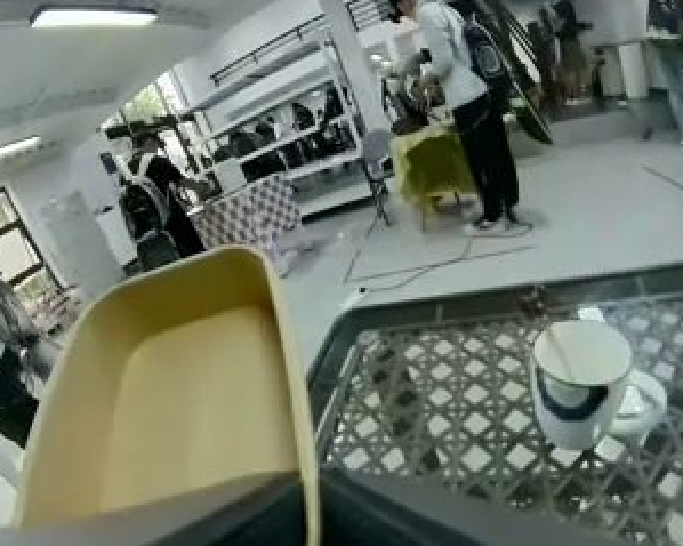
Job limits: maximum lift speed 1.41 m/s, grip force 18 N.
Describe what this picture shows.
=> A gripper holds a yellow tray next to a patterned surface with a white mug on it, while people with backpacks stand in a bright room with shelves behind.
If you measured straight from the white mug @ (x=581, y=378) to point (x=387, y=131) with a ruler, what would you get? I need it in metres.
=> 3.13 metres
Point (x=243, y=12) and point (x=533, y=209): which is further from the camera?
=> point (x=243, y=12)
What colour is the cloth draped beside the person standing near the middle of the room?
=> Yellow-green
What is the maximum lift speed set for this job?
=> The maximum lift speed is 1.41 m/s.
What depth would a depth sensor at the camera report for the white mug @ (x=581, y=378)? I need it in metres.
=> 0.21 metres
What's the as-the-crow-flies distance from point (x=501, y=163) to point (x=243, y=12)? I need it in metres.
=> 3.60 metres
